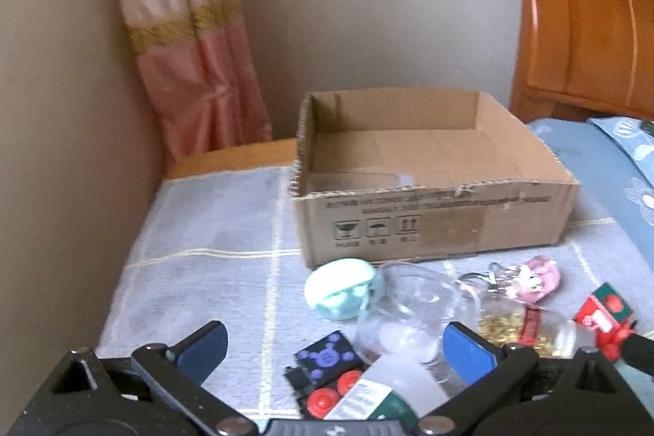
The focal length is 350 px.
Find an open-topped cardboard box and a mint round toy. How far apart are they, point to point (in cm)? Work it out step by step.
Open-topped cardboard box: pixel (431, 210), depth: about 25.9 cm
Mint round toy: pixel (339, 289), depth: about 25.7 cm
Difference in the image plane: about 9.3 cm
Depth difference = 25.9 - 25.7 = 0.2 cm
Distance = sqrt(difference in the image plane^2 + depth difference^2) = sqrt(9.3^2 + 0.2^2) = 9.3 cm
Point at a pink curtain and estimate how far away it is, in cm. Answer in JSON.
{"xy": [191, 48], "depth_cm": 53.0}
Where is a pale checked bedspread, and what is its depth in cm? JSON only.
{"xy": [210, 229], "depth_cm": 34.0}
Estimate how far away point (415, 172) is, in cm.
38.0
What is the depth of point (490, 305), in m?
0.212
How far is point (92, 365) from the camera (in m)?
0.072
